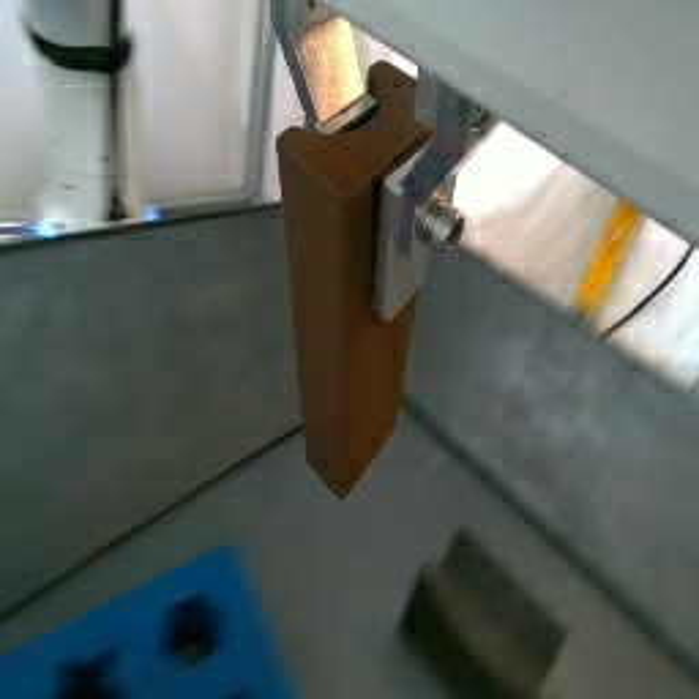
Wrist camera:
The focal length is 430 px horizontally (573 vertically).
The distance between the lens and the spot at 307,487 is 48.4cm.
The distance between the lens and the blue board at 151,645 is 29.2cm.
The distance between the lens and the dark fixture at 487,615 is 42.1cm.
The distance between the lens and the spot at 277,572 is 40.8cm.
The distance between the lens and the spot at 140,468 is 40.4cm.
The distance between the lens and the spot at 301,148 is 11.3cm.
The distance from the dark fixture at 487,615 to the blue board at 151,645 is 30.8cm.
